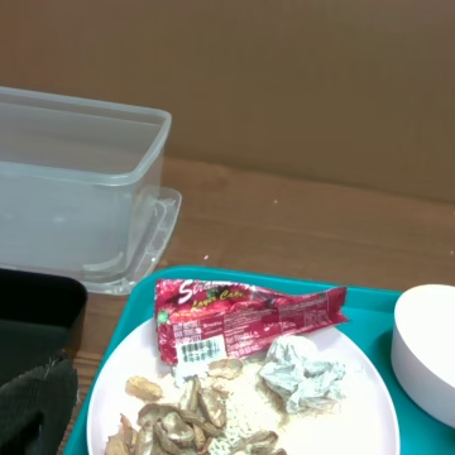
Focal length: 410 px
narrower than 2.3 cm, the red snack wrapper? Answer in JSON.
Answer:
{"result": false}
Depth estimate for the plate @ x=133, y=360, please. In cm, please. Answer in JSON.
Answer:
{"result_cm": 27.3}
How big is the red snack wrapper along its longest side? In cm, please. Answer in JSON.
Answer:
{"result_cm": 13.5}
